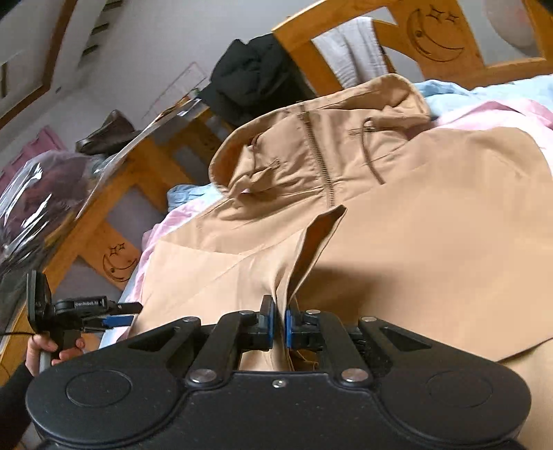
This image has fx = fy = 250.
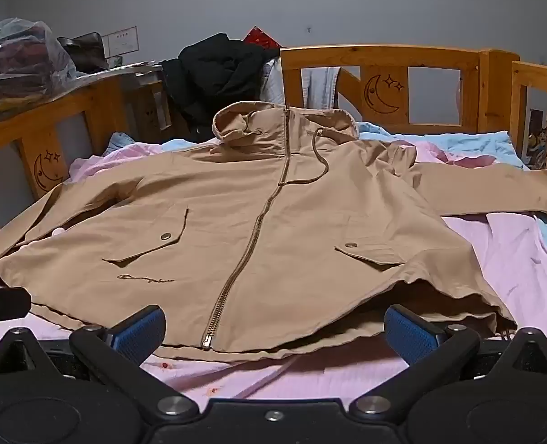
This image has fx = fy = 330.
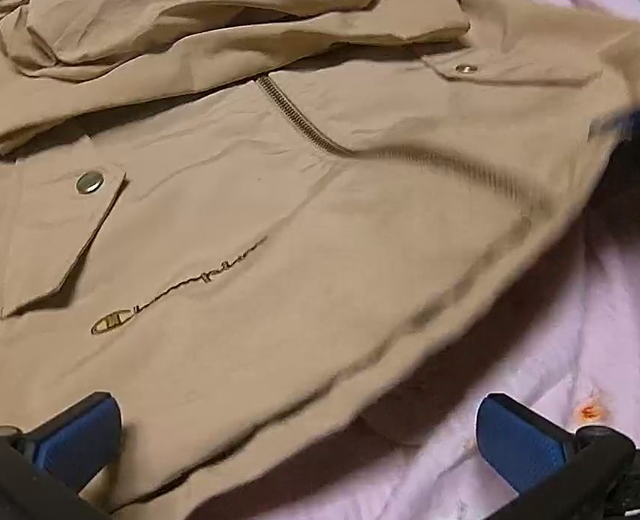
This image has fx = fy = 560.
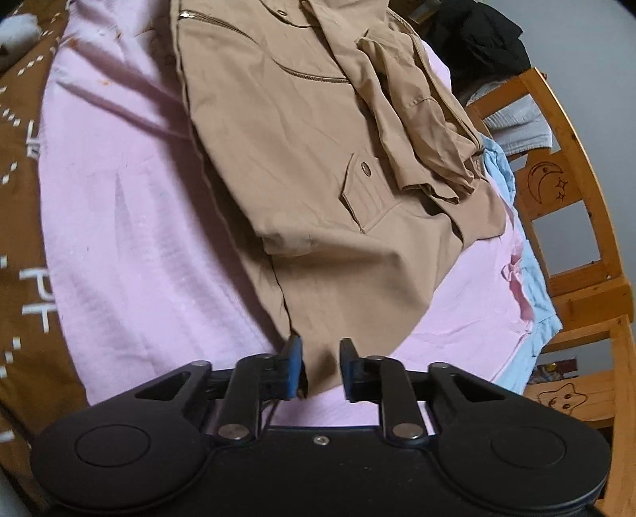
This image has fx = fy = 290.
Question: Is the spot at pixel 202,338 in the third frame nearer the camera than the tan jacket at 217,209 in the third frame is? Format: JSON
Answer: {"estimate": true}

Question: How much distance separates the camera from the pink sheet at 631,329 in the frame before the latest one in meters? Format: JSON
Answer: {"estimate_m": 0.188}

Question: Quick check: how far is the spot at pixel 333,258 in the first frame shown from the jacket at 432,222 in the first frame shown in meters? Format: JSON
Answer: {"estimate_m": 0.094}

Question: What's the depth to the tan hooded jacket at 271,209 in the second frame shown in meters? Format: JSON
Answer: {"estimate_m": 0.475}

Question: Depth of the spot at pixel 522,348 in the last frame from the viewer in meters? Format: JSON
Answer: {"estimate_m": 0.400}

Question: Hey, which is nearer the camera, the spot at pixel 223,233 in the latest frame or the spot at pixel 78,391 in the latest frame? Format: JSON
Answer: {"estimate": "spot at pixel 78,391 in the latest frame"}

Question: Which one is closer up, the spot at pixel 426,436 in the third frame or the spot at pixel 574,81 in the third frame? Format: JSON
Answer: {"estimate": "spot at pixel 426,436 in the third frame"}

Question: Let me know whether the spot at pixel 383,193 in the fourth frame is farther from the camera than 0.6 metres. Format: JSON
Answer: {"estimate": false}

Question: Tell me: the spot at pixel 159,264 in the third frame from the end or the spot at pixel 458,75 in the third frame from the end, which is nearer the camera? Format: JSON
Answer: {"estimate": "spot at pixel 159,264 in the third frame from the end"}

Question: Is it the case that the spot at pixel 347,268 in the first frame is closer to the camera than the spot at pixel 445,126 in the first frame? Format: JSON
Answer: {"estimate": true}

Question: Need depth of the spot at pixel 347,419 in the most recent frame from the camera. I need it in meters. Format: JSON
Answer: {"estimate_m": 0.180}

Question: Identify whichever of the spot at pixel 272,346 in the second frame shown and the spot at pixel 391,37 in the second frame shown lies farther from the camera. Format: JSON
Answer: {"estimate": "spot at pixel 391,37 in the second frame shown"}

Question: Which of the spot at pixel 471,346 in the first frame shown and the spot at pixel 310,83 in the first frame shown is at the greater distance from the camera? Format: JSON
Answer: {"estimate": "spot at pixel 310,83 in the first frame shown"}

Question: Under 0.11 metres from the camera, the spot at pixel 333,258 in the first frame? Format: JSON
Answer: {"estimate": false}

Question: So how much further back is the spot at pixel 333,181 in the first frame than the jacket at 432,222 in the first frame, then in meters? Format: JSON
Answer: {"estimate_m": 0.117}

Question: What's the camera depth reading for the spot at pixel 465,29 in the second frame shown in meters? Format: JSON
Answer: {"estimate_m": 1.792}

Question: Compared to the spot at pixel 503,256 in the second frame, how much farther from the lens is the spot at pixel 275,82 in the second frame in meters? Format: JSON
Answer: {"estimate_m": 0.775}

